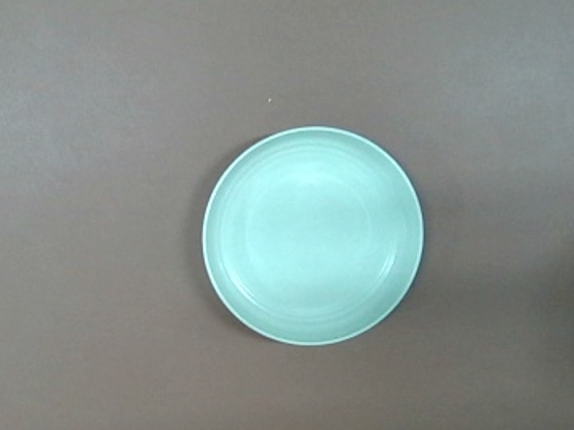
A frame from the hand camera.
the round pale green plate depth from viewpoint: 536 mm.
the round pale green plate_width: 184 mm.
